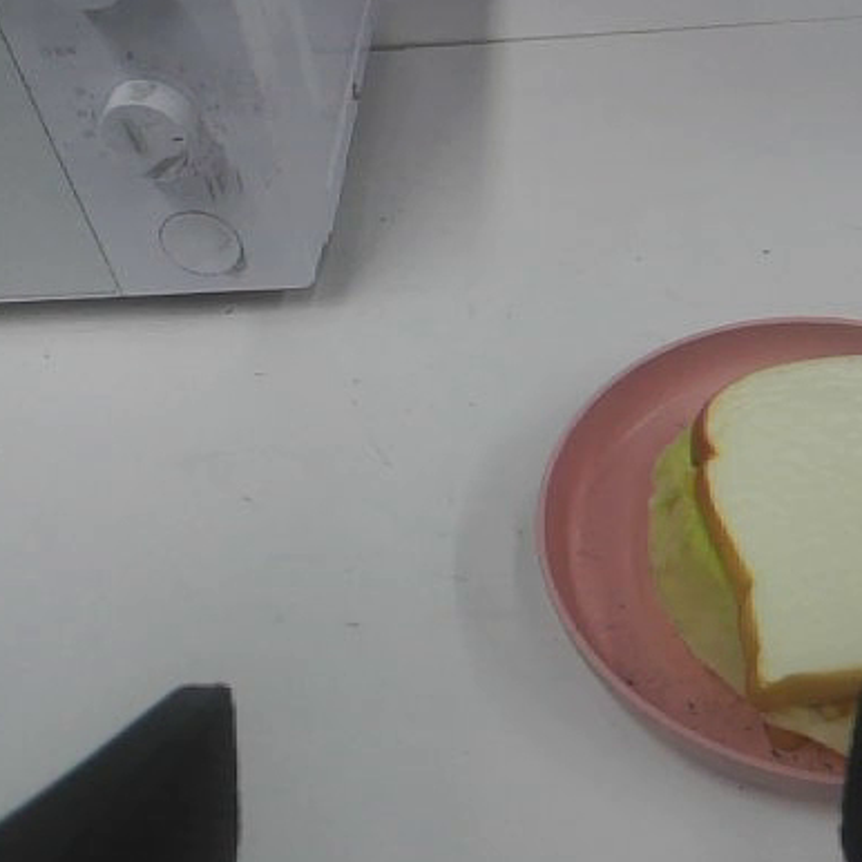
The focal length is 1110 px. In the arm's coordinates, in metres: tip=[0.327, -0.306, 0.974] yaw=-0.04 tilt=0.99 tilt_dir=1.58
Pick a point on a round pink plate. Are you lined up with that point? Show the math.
Round pink plate: at (597, 519)
Where the gripper would land if lowered vertically: below the image
Gap right in the image ≈ 0.014 m
Gap up in the image ≈ 0.199 m
Image right, in the arm's axes = (cos(yaw), sin(yaw)) = (cos(-0.04), sin(-0.04)) = (0.999, -0.040)
Image up, in the arm's axes = (-sin(yaw), cos(yaw)) = (0.040, 0.999)
Move = gap right · image right + gap up · image up = 0.014 · (0.999, -0.040) + 0.199 · (0.040, 0.999) = (0.022, 0.198) m
Target = tip + move = (0.327, -0.306) + (0.022, 0.198) = (0.349, -0.108) m
Distance to move = √(0.022² + 0.198²) = 0.199 m
Lined up (within 0.02 m)? 0.199 ≥ 0.02, so no
